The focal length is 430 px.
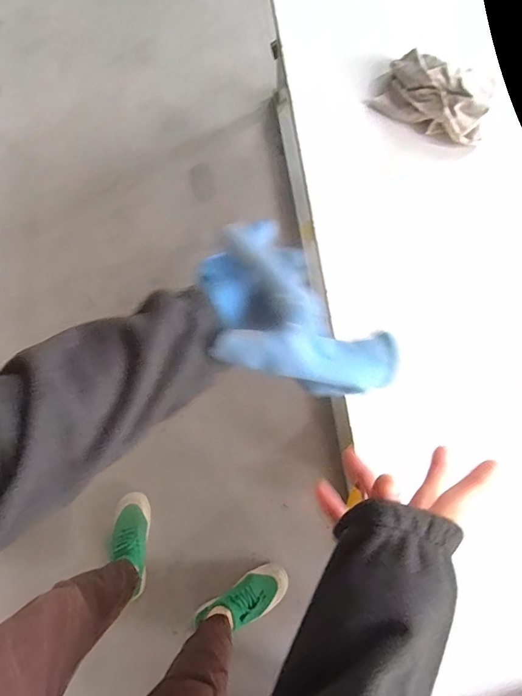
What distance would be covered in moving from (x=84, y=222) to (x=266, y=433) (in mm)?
940

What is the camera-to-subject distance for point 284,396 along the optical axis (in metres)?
1.187

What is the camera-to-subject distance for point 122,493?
117.3 cm

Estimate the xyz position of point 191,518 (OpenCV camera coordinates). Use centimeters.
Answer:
(-19.6, 48.1, 119.8)

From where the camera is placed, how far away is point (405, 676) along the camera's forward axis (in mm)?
255

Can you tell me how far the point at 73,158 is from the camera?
155.0 cm

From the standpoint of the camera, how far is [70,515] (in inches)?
44.08

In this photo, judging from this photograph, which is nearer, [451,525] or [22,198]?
[451,525]

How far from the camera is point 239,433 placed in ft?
3.963

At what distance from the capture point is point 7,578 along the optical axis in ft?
3.349

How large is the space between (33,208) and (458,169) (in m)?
1.436

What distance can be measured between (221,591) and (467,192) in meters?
1.094

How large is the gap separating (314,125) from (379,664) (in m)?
0.585

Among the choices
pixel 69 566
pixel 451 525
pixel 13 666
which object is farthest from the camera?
pixel 69 566

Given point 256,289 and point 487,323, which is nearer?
point 256,289

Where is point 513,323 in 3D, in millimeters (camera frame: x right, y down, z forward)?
(369, -35, 621)

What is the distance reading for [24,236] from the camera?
55.75 inches

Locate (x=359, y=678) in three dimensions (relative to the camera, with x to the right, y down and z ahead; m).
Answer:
(0.058, 0.193, 0.248)

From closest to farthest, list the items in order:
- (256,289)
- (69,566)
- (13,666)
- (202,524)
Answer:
(256,289), (13,666), (69,566), (202,524)

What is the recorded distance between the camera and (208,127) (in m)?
1.574

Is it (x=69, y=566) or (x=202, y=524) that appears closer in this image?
(x=69, y=566)

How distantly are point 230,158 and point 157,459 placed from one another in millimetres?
1053

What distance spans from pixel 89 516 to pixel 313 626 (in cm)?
101.9
